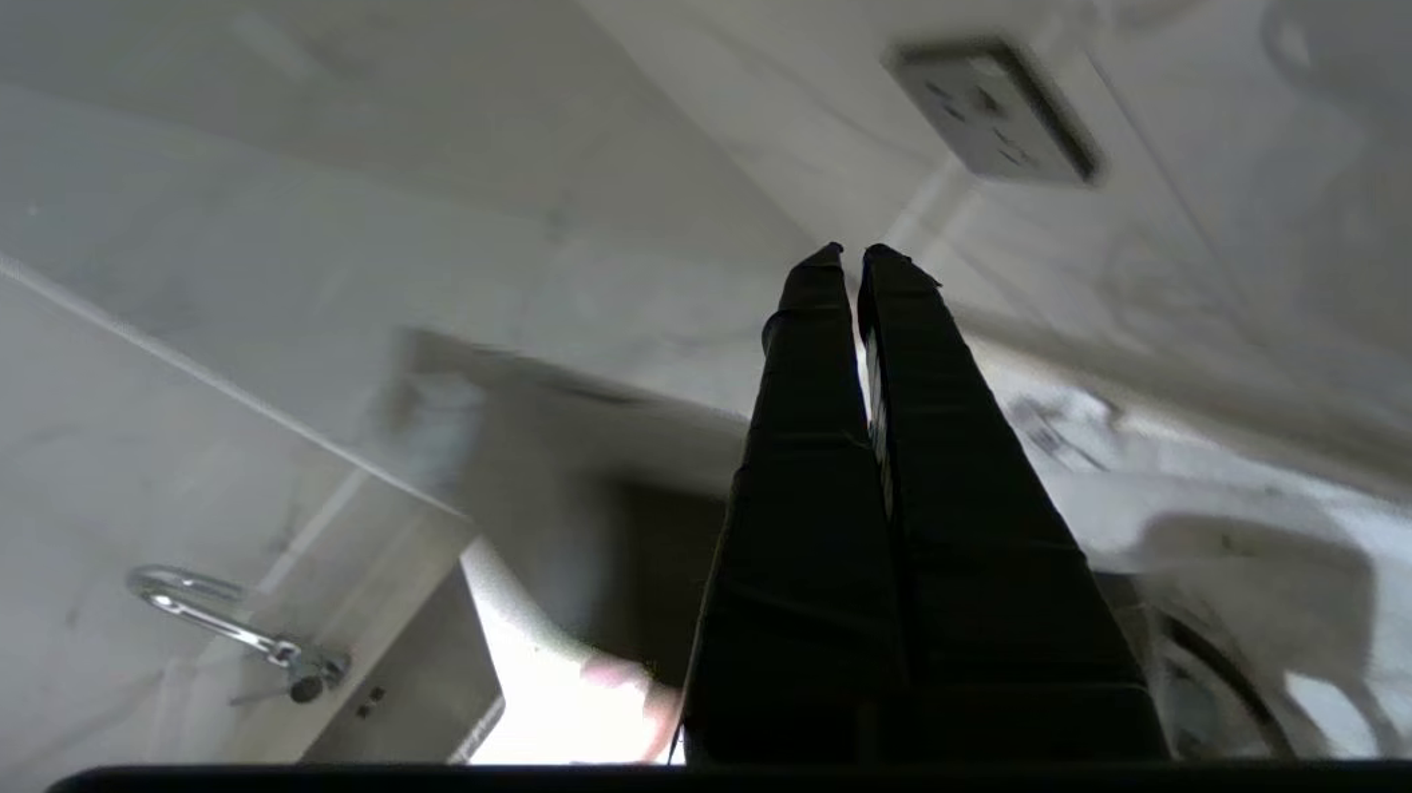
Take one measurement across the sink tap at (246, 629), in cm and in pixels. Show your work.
Real span ≈ 33.6 cm
Endpoints: (144, 565), (334, 686)
Apparent span = √((334 - 144)² + (686 - 565)²) = 225 px
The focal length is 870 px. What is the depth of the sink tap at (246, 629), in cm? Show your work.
Distance from the camera = focal length × real span / apparent span = 870 × 33.6 / 225 = 129.9 cm
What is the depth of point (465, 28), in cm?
69.1
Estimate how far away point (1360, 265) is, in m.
0.326
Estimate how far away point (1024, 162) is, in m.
0.439
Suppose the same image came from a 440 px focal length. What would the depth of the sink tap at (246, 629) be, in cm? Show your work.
Distance from the camera = focal length × real span / apparent span = 440 × 33.6 / 225 = 65.7 cm
